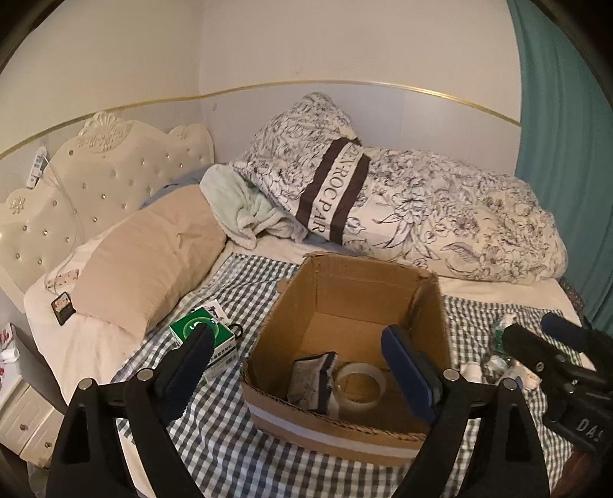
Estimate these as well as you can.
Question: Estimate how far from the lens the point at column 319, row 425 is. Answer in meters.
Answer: Approximately 0.180 metres

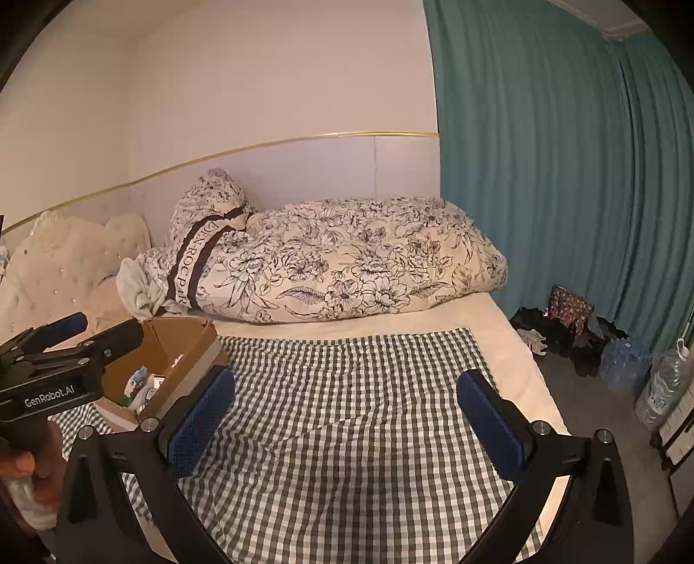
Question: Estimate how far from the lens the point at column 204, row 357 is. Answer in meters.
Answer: Approximately 0.461 metres

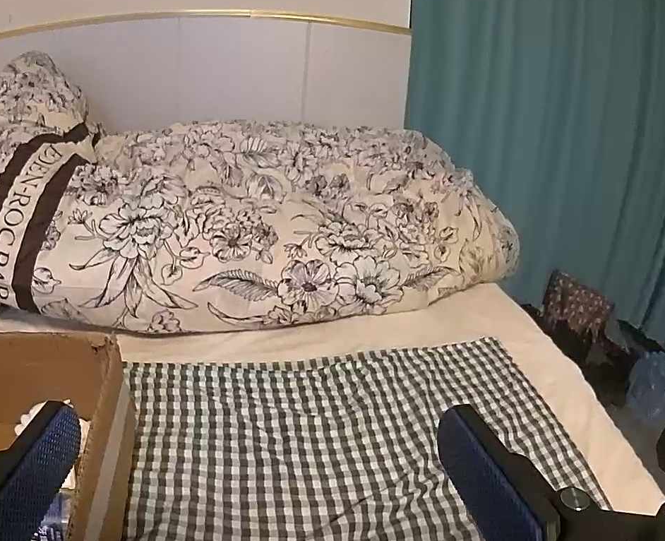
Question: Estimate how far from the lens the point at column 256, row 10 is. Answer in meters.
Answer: Approximately 1.148 metres

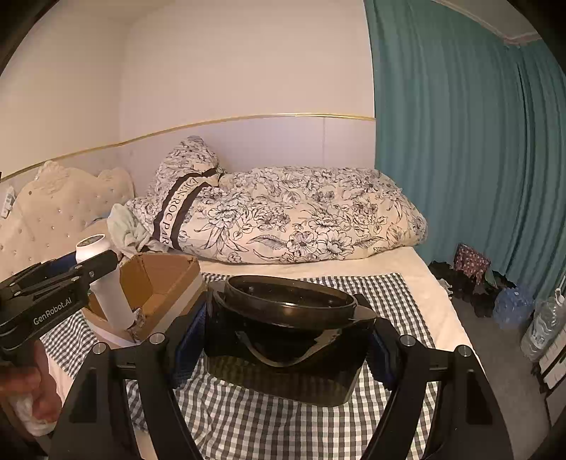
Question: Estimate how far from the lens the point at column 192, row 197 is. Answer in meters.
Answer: Approximately 0.783 metres

